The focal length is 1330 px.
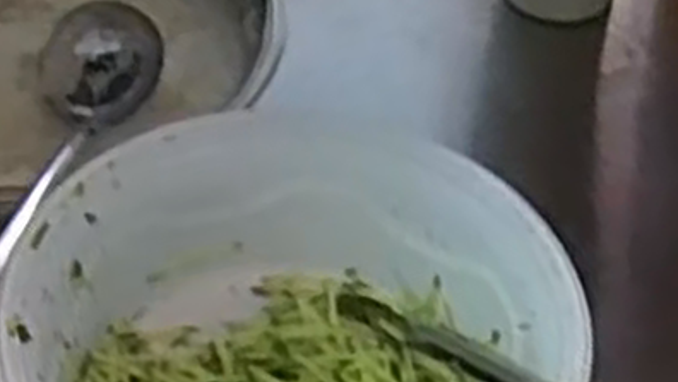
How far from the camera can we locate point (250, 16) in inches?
30.04

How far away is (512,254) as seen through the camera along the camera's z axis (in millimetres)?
621

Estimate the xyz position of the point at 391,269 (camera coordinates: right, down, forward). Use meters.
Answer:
(0.026, 0.040, 0.681)

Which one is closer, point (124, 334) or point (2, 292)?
point (2, 292)

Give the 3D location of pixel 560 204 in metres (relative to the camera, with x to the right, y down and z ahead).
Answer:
(0.150, 0.010, 0.935)

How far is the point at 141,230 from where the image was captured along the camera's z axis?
25.40 inches

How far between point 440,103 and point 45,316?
15.06 inches

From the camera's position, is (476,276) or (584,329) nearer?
(584,329)

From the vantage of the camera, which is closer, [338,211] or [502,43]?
[338,211]

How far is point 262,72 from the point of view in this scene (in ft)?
2.401

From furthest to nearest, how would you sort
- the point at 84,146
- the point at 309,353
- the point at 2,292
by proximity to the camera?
the point at 84,146, the point at 309,353, the point at 2,292

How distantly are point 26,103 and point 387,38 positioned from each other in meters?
0.269

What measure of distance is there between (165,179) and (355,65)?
259 mm

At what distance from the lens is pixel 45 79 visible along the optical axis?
722 mm

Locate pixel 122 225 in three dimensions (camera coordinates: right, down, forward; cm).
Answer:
(-10.3, 1.6, 63.0)

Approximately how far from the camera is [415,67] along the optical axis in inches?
34.71

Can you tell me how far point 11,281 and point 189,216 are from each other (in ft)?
0.403

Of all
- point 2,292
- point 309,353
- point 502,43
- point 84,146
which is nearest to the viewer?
point 2,292

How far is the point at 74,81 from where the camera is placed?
0.725 m

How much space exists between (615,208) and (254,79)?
39.9 cm

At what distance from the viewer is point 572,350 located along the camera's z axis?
0.562 m

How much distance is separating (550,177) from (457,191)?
0.980 feet

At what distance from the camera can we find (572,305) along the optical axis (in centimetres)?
57.6
